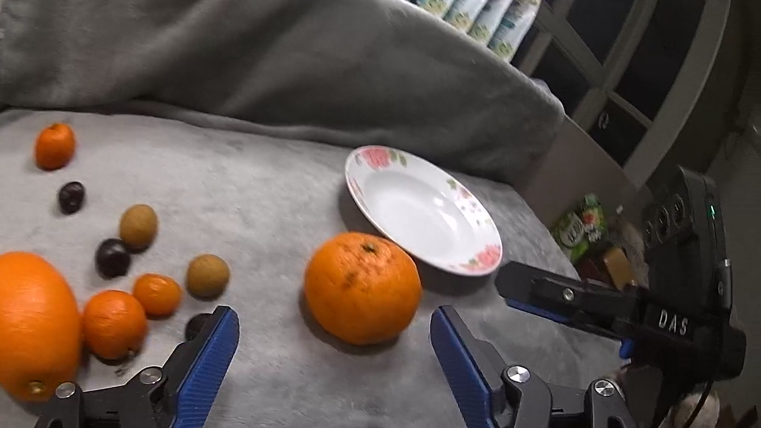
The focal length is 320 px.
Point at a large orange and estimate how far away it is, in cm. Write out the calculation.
Position in the image: (361, 282)
Endpoints: (308, 264), (415, 312)
Size in pixels = sqrt((415 - 308)**2 + (312 - 264)**2) = 117 px
Physical size ~ 6.9 cm
Distance = focal length * physical size / size in pixels = 320 * 6.9 / 117 = 18.9 cm
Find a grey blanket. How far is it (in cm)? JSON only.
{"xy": [221, 24], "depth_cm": 24.4}
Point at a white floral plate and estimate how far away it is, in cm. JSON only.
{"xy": [408, 197], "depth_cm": 34.4}
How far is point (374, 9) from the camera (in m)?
0.278
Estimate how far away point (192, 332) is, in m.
0.148
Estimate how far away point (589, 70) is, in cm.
128.4
